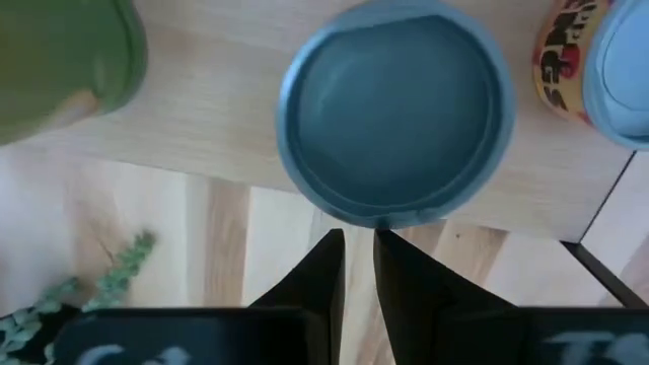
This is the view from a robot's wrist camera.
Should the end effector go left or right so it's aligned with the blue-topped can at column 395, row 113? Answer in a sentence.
To line up with the blue-topped can at column 395, row 113, the gripper must shift right.
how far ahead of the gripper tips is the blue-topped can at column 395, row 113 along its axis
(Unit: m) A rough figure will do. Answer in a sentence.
The remaining forward travel before the fingers are even with the blue-topped can at column 395, row 113 is 0.02 metres.
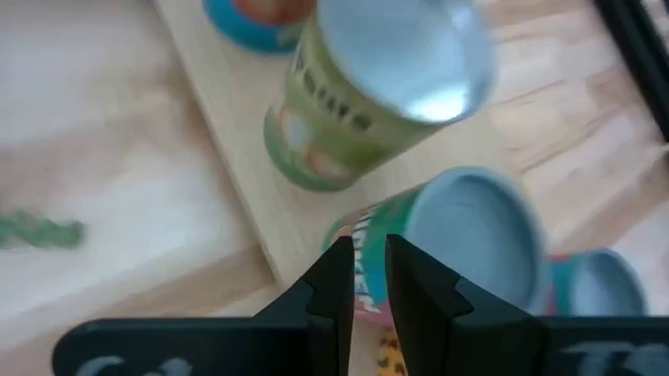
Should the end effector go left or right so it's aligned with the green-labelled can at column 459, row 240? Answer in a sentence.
To line up with the green-labelled can at column 459, row 240, the gripper must shift right.
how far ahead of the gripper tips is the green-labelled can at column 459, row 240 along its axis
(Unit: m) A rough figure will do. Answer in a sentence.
The remaining forward travel before the fingers are even with the green-labelled can at column 459, row 240 is 0.02 metres.
